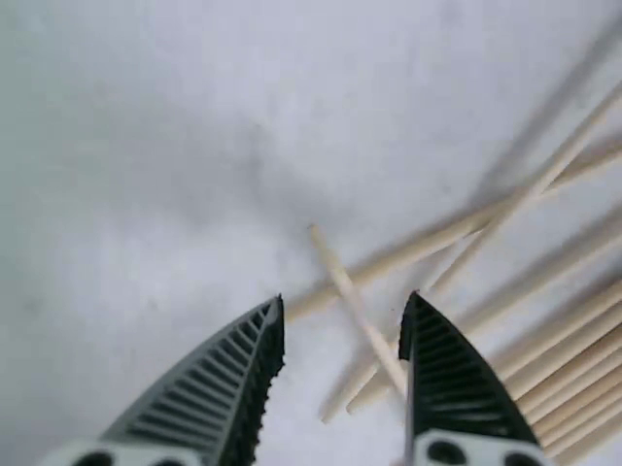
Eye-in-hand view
- what is distance of point <128, 246> to the camera
Measure in centimeters. Leave out the unit.
= 15.9
- So how far away from us is point <428, 396> in this picture in centimeters? Leave out the unit.
= 8.9
- How far from the camera would you say point <506, 269> is in centimeters? Leave out the unit.
= 16.1
- Seen from the camera, which is farther off, point <446, 248> or point <205, 46>?
= point <446, 248>
- Hey, which is nearer the camera, point <616, 407> or point <480, 109>?
= point <480, 109>
- Please give distance of point <616, 407> from point <128, 246>. Measure in centimeters. Leave out the unit.
= 20.4
